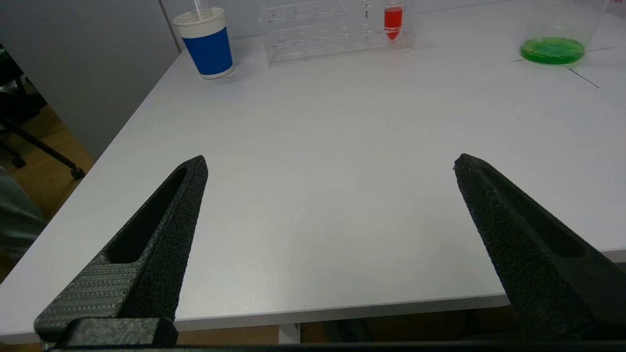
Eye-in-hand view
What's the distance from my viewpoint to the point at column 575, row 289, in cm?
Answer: 6 cm, roughly.
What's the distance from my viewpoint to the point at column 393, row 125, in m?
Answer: 0.36 m or so.
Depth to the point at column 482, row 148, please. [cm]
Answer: Somewhere near 31 cm.
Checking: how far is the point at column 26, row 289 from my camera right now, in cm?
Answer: 26 cm or so.
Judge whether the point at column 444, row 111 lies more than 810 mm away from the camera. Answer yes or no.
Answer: No
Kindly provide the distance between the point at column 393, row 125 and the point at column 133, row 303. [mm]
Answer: Looks like 333 mm.
